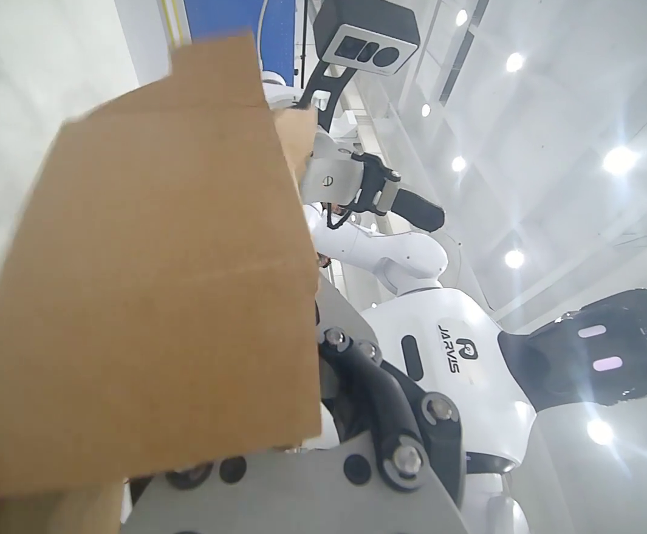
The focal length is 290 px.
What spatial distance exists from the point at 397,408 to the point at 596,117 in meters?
4.793

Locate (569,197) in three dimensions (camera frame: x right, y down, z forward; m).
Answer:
(3.099, -0.872, 3.744)

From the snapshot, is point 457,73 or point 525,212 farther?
point 457,73

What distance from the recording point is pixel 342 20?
167 mm

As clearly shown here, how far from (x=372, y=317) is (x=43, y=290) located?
1.654 ft

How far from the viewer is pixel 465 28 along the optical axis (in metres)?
4.594

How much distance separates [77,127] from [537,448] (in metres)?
5.498

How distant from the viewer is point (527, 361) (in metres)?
0.513

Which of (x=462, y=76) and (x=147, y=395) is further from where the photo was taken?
(x=462, y=76)

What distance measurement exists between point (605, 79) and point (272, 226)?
4801 mm

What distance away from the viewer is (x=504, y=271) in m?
4.594

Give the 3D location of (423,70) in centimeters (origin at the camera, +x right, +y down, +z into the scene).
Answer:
(193.6, -379.6, 560.6)

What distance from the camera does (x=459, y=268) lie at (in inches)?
205.15

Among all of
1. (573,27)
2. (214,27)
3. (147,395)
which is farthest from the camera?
(573,27)

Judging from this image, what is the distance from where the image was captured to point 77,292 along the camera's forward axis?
0.057 meters

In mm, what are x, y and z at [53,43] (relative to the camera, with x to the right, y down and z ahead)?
(-293, -245, 265)

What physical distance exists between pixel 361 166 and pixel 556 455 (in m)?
5.243

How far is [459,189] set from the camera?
5165 millimetres

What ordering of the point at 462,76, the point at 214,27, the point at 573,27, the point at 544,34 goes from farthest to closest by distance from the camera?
the point at 462,76
the point at 544,34
the point at 573,27
the point at 214,27

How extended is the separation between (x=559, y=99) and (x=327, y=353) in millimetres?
5076

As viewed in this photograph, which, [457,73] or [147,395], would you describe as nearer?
[147,395]

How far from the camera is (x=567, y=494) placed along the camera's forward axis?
3603 mm

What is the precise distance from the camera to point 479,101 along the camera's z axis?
4687 millimetres
